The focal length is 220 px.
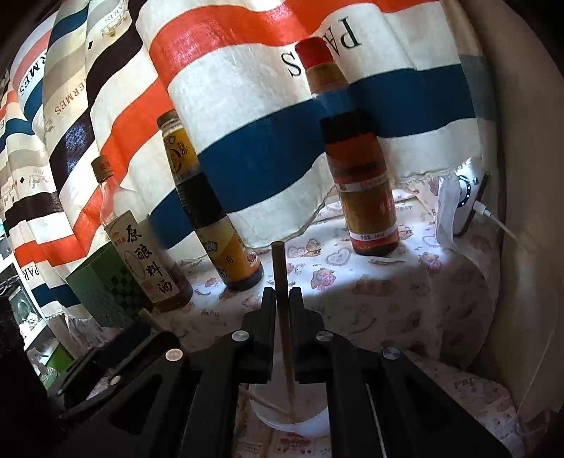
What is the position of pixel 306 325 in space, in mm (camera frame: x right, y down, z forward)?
(10, 37, 86)

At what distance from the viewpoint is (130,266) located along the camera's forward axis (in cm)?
25.5

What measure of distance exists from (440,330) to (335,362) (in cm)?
24.3

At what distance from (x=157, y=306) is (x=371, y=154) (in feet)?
1.17

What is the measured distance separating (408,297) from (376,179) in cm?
13.7

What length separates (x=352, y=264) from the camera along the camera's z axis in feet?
0.78

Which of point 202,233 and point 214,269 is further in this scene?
point 214,269

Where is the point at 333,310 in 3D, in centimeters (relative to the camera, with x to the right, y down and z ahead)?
(5.8, 8.1, 22.7)

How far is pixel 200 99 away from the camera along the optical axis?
14.5 cm

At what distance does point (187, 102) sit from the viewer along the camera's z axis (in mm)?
149

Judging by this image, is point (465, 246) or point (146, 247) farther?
point (146, 247)

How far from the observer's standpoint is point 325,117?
0.636 ft

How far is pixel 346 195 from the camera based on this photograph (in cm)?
21.9

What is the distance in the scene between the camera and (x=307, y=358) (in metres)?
0.07

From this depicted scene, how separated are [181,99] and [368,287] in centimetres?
26.0

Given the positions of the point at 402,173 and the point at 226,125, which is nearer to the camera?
the point at 226,125

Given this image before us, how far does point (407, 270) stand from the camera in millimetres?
199

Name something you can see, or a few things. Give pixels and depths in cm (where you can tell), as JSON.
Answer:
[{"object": "chopstick", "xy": [280, 267], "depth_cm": 11.4}, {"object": "white cup", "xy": [303, 424]}]
